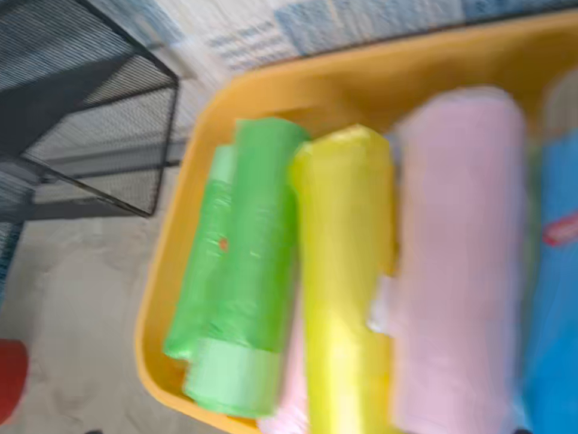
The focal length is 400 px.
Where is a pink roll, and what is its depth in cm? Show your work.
Location: (453, 325)
Opposite edges: (400, 264), (522, 269)
Size in the image = √((522 - 400)² + (269 - 264)²) = 122 px
Actual size ≈ 4.9 cm
Distance from the camera = focal length × actual size / size in the image = 400 × 4.9 / 122 = 16.1 cm
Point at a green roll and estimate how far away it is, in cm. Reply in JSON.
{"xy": [235, 373], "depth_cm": 20.1}
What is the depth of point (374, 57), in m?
0.284
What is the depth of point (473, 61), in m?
0.265
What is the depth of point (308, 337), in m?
0.194
